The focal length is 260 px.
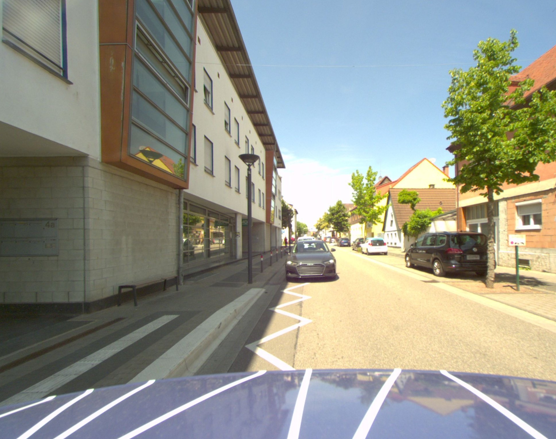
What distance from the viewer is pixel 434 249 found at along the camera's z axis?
930 cm

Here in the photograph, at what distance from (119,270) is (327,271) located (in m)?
5.97

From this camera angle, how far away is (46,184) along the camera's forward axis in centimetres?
557

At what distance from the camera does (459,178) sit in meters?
7.73

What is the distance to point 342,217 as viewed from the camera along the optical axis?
42.8 metres

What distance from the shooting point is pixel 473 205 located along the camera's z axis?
13.5 m

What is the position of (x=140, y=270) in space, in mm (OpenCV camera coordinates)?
(-3354, 1293, 6935)

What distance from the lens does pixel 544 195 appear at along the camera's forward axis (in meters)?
9.11

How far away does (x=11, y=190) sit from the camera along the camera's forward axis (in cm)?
562

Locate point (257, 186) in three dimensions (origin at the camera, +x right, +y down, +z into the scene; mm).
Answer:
(-1459, -2584, 21657)

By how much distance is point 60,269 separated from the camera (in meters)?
5.40

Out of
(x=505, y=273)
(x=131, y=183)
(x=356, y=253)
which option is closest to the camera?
(x=131, y=183)

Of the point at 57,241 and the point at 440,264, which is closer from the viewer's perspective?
the point at 57,241

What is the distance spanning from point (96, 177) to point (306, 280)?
271 inches

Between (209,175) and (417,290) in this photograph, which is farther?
(209,175)

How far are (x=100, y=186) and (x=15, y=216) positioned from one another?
4.83 feet

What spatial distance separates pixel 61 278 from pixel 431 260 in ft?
35.8

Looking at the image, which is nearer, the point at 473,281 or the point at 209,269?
the point at 473,281

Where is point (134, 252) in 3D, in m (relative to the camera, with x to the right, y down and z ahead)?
(-3.38, 0.82, 6.74)

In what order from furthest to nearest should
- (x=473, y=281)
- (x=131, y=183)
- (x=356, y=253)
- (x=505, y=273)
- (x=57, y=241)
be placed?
(x=356, y=253), (x=505, y=273), (x=473, y=281), (x=131, y=183), (x=57, y=241)

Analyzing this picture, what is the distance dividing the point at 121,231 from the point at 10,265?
1803mm

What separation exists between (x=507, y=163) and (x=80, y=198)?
1001 centimetres

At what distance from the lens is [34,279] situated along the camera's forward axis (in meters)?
5.47
